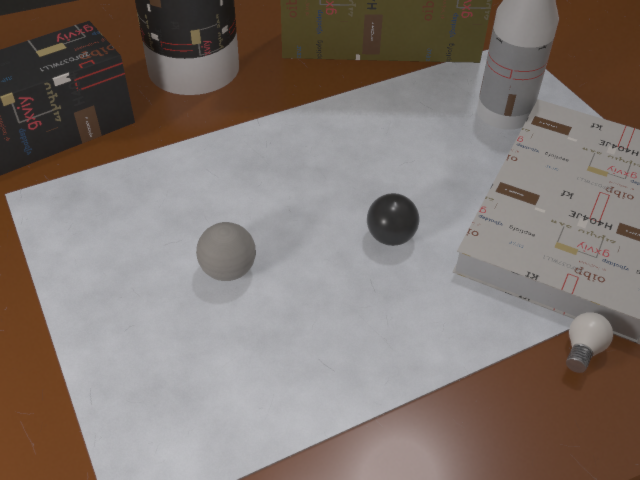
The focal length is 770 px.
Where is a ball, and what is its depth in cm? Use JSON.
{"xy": [393, 219], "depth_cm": 56.2}
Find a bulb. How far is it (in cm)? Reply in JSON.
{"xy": [587, 339], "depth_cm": 50.9}
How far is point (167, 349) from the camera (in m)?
0.52
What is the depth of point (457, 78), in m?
0.74
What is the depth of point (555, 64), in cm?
75.8
